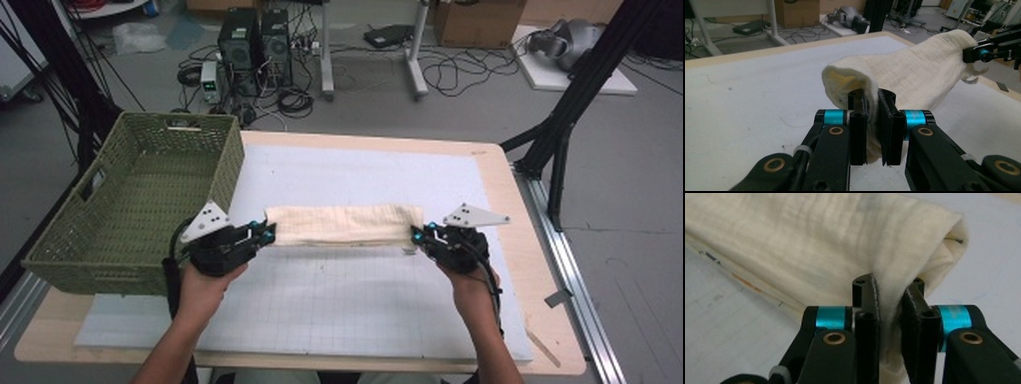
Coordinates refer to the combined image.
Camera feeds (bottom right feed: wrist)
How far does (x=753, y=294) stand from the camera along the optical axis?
0.25 metres

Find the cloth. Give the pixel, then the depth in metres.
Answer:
(784, 226), 0.135 metres

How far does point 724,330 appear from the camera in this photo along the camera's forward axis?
22.5cm

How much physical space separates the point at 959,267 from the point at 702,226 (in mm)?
228

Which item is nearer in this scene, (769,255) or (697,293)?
(769,255)

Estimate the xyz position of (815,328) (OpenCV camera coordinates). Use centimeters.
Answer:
(-1.1, 1.2, 8.0)

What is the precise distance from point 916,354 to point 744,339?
0.586 feet

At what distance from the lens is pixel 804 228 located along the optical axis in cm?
12.9

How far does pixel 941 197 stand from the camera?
354 millimetres

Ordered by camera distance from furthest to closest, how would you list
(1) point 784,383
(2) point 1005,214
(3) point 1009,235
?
(2) point 1005,214, (3) point 1009,235, (1) point 784,383

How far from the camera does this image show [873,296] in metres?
0.09

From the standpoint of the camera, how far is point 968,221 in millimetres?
319

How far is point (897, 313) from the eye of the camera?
0.10 metres

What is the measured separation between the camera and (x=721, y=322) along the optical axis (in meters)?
0.23

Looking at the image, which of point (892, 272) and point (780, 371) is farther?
point (892, 272)

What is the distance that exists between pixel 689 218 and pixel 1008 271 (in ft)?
0.91

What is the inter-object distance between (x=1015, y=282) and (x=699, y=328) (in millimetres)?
295

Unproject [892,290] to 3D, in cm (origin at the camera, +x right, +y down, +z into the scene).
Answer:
(1.5, 0.1, 10.0)
